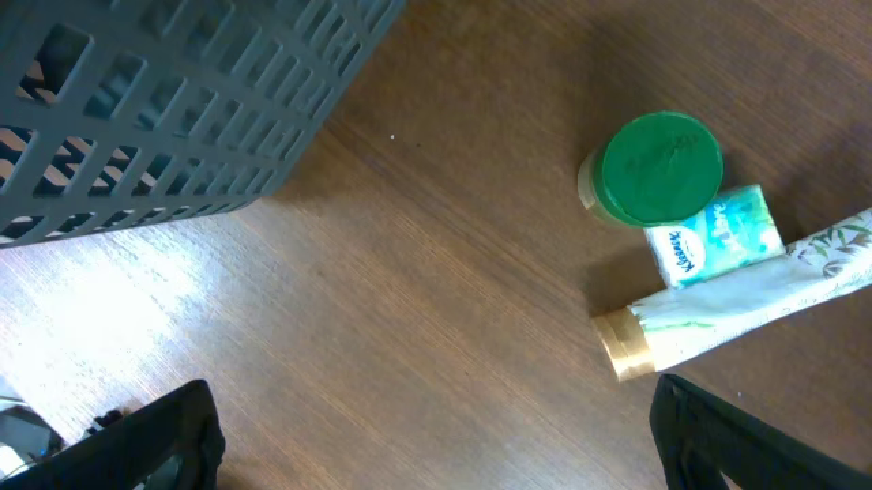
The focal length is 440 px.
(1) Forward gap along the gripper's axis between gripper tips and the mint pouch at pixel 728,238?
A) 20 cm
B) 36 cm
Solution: A)
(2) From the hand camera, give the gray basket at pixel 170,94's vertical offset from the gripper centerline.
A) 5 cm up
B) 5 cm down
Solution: A)
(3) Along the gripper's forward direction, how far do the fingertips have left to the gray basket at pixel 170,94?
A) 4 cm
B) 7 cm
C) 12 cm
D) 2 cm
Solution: C)
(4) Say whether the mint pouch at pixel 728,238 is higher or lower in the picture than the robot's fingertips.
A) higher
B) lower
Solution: A)
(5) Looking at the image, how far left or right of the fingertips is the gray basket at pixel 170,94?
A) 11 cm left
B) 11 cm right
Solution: A)
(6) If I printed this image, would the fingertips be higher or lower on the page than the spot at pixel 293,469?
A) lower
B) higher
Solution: B)
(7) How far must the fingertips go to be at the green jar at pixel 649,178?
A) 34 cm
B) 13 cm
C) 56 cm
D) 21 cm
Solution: D)
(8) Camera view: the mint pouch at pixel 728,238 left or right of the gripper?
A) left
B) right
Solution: B)
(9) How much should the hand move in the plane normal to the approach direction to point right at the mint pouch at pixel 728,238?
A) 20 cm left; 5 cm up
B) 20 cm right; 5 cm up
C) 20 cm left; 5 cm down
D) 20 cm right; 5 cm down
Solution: D)
